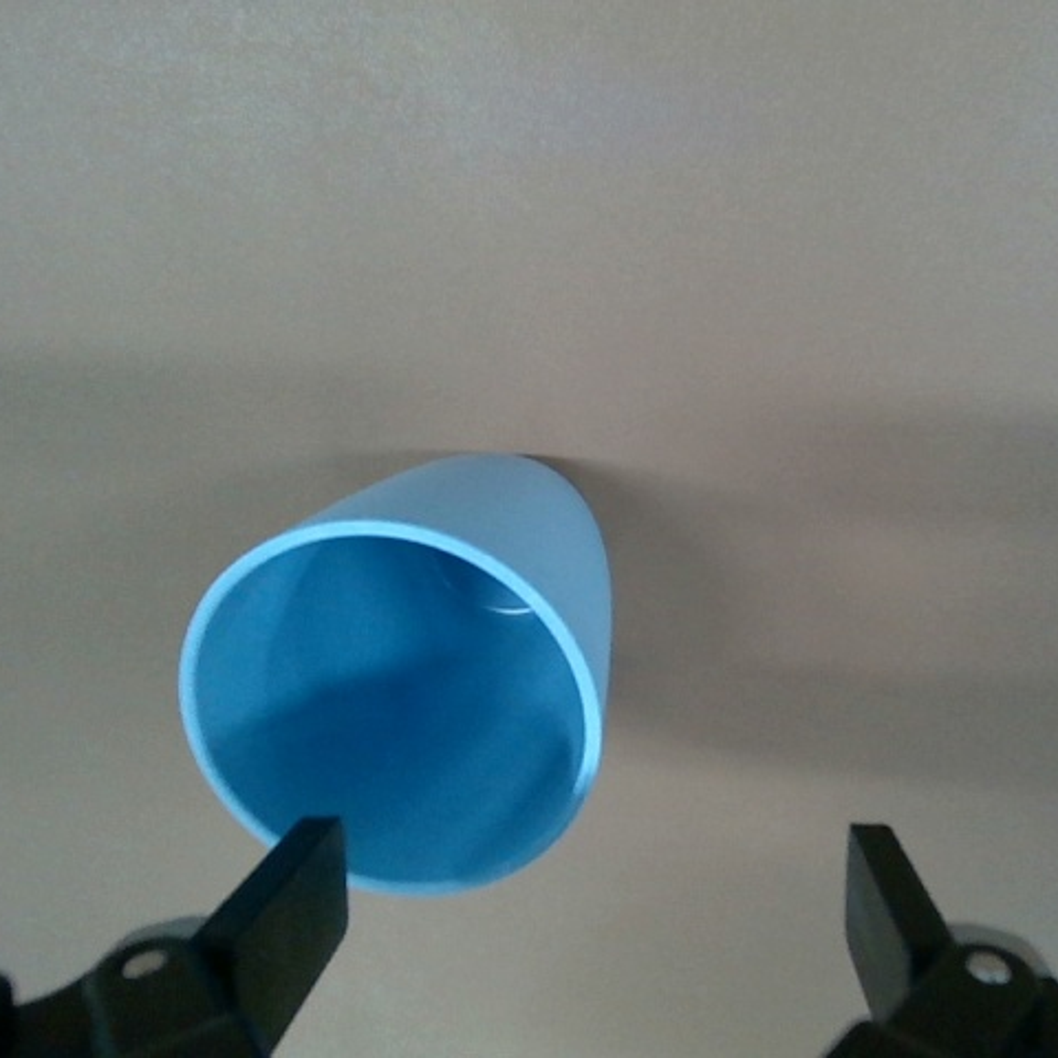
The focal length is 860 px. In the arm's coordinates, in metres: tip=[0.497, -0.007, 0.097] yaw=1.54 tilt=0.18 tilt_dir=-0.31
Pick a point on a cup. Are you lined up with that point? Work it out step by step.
Cup: pixel (402, 673)
Going straight down, the gripper lands at: (637, 632)
Offset right in the picture ≈ -0.059 m
Offset up in the picture ≈ 0.005 m (as if seen from straight overhead; perspective puts the point's pixel below the landing spot)
Picture right, in the arm's axes = (cos(yaw), sin(yaw)) = (cos(1.54), sin(1.54)) = (0.031, 1.000)
Picture up, in the arm's axes = (-sin(yaw), cos(yaw)) = (-1.000, 0.031)
Move = offset right × picture right + offset up × picture up = -0.059 × (0.031, 1.000) + 0.005 × (-1.000, 0.031) = (-0.007, -0.059) m
Target = tip + move = (0.497, -0.007) + (-0.007, -0.059) = (0.490, -0.066) m
Length of the move = √((-0.007)² + (-0.059)²) = 0.059 m
Lined up (within 0.02 m)? 0.059 ≥ 0.02, so no
